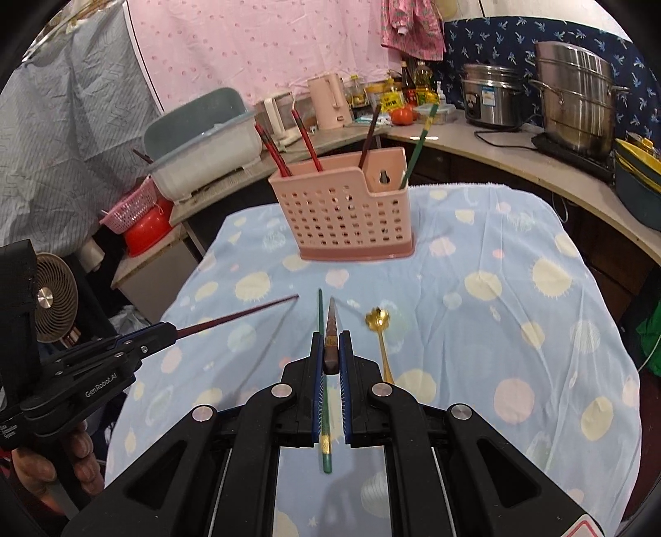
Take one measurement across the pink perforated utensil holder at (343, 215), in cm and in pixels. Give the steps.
True span ≈ 16.0 cm
Opposite edges: (335, 155), (346, 260)
Apparent span = √((346 - 335)² + (260 - 155)²) = 106 px
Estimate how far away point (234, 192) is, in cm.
77.2
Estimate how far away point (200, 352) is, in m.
0.331
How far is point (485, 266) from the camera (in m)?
0.309
